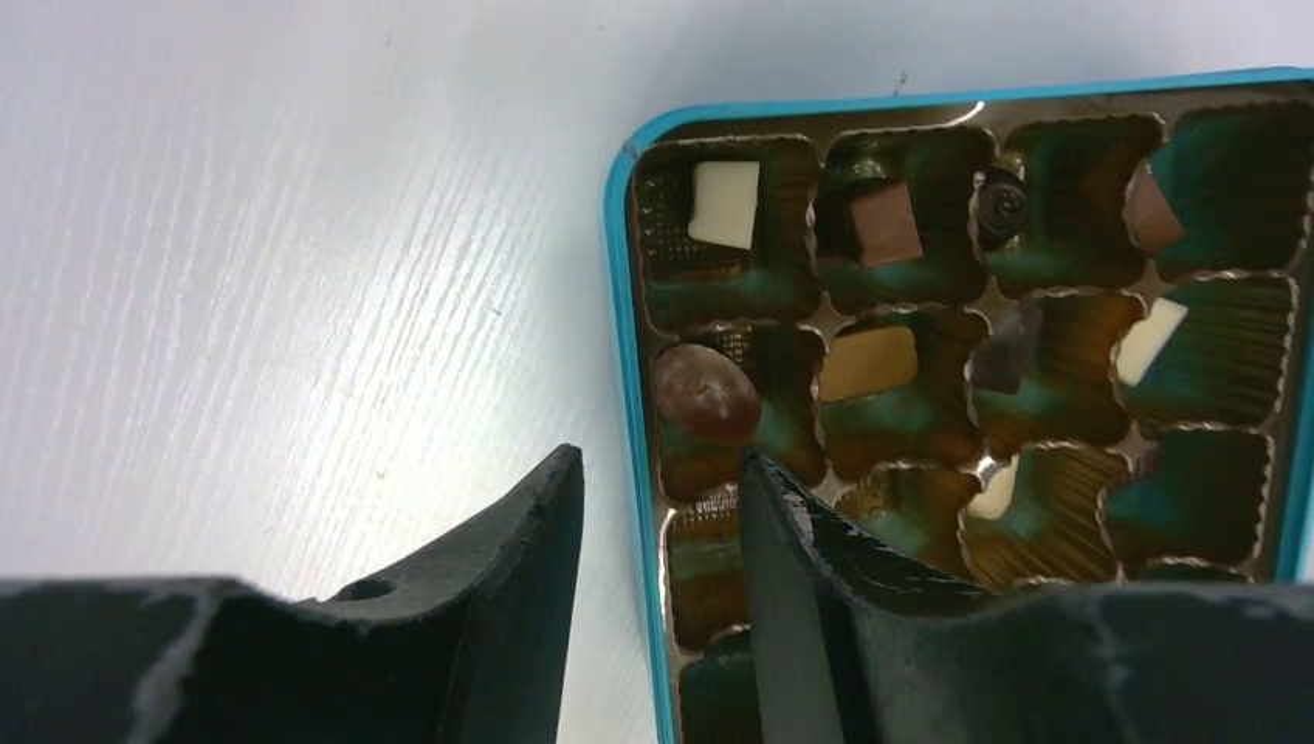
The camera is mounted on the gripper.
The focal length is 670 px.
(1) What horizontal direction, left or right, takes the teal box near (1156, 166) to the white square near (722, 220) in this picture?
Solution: Left.
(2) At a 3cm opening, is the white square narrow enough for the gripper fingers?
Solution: Yes.
